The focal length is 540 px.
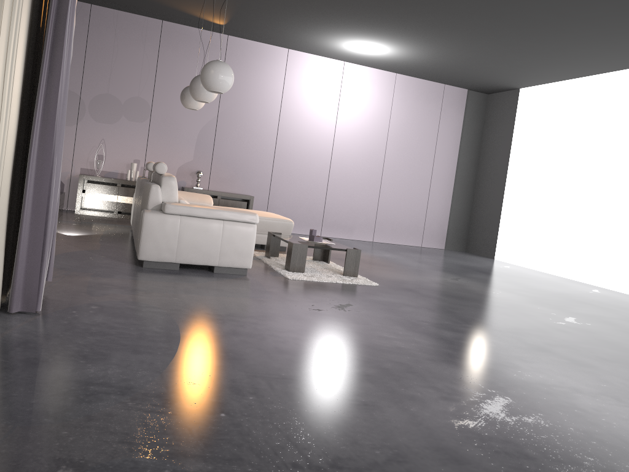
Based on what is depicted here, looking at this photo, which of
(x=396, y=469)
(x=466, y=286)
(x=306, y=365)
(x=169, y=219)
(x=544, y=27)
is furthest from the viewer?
(x=544, y=27)

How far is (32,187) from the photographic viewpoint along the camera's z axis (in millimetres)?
2641

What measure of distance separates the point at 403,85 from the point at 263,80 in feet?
8.39

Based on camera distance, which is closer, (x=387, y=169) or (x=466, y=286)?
(x=466, y=286)

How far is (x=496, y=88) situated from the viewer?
970 centimetres

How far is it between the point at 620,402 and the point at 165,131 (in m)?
7.17

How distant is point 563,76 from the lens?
27.1 ft

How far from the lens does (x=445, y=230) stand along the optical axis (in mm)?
10157

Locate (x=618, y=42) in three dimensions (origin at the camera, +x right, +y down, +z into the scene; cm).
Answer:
(358, -197, 641)

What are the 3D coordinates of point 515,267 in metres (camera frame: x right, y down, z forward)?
(3.19, 0.92, 8.65)

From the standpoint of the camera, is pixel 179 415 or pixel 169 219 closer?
pixel 179 415

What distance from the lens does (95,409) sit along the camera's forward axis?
70.1 inches

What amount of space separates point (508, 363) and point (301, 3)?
5038mm

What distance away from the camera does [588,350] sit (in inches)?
141

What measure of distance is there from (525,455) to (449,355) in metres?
1.13

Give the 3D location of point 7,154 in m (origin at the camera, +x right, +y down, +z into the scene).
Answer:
(-1.45, -0.26, 2.56)

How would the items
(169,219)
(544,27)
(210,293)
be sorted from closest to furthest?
(210,293)
(169,219)
(544,27)

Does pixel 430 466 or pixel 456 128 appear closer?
pixel 430 466

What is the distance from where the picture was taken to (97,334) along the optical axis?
8.37 feet

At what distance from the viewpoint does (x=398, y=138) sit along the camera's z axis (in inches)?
381

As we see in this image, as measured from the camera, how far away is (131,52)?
8079 mm

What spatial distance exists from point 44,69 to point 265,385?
1.81m

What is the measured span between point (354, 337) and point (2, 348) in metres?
1.75
